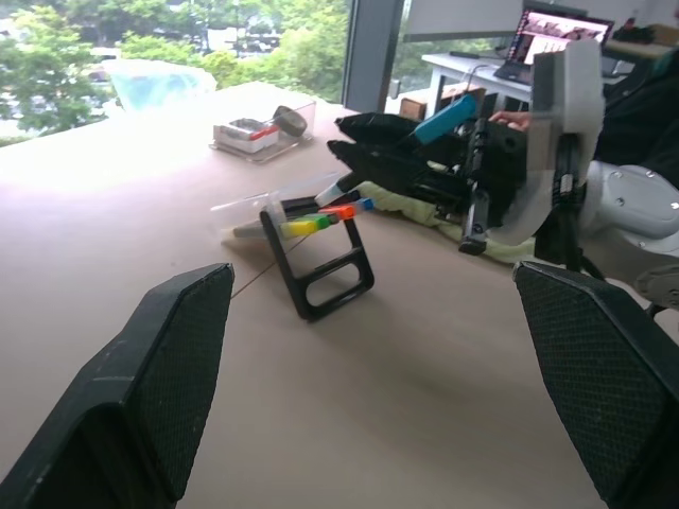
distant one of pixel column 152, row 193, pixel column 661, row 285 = pixel column 152, row 193
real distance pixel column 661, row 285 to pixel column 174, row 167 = 47.1 cm
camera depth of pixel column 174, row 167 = 49.0 cm
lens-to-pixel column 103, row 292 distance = 32.2 cm
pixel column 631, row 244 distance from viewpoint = 21.3 cm
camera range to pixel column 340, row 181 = 30.1 cm
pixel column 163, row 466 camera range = 6.4 cm
